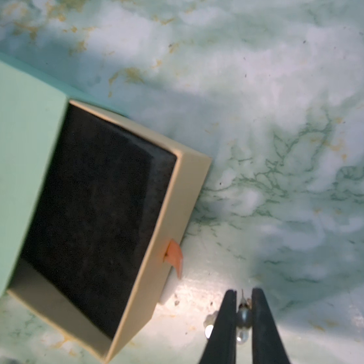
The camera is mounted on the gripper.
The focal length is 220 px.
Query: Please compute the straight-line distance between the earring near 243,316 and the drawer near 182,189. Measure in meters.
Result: 0.050 metres
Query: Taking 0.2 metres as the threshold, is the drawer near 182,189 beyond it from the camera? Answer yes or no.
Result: No
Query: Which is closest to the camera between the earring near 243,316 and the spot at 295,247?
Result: The earring near 243,316
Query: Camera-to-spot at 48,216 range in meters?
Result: 0.115 metres
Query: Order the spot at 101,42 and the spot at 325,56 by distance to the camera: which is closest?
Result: The spot at 325,56
